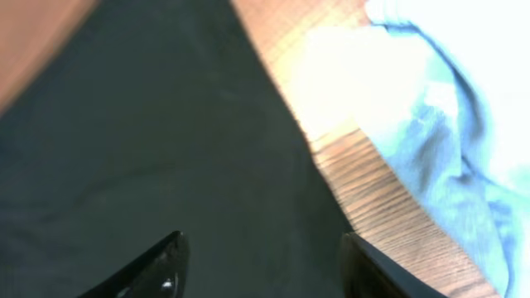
nearest to gripper (the fabric at (439, 64) | the black cloth at (153, 146)): fabric
